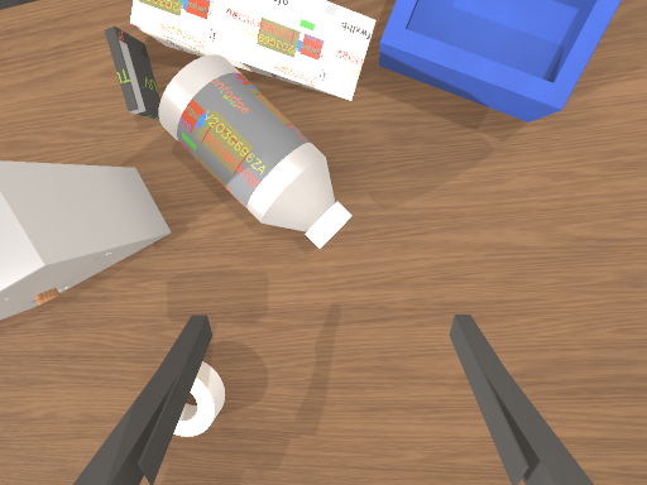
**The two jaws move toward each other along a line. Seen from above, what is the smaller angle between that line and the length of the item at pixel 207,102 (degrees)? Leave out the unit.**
44

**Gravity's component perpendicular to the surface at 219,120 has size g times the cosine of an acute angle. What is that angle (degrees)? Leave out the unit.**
9

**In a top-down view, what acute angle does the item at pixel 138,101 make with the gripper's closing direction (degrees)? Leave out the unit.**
78

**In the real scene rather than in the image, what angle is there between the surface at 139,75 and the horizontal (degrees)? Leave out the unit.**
90

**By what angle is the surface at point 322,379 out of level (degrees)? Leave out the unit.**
0

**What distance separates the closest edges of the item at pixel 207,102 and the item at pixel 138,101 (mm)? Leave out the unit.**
27

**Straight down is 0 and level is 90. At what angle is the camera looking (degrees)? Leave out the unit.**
14

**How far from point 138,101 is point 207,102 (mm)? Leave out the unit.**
73

